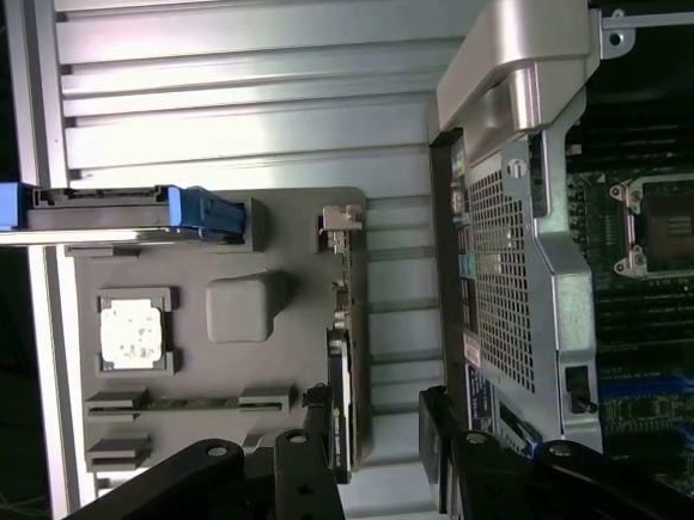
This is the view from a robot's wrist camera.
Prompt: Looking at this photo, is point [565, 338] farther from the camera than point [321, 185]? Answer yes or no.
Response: no

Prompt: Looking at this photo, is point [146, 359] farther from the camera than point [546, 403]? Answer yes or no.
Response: yes

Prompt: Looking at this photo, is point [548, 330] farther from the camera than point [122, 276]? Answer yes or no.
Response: no

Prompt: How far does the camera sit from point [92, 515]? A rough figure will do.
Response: 8 cm

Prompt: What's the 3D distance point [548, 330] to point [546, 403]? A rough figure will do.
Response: 3 cm

